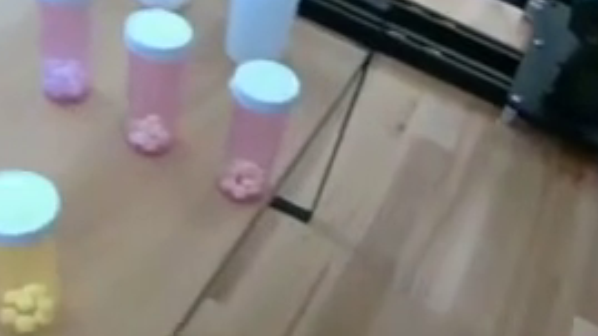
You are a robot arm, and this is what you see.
Identify the direction, left or right, in which the pink medicine bottle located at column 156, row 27 must move to be horizontally centred in the picture.

Right

if the fingers only open to 0.05 meters, is the pink medicine bottle narrow enough for them? Yes or no?

Yes

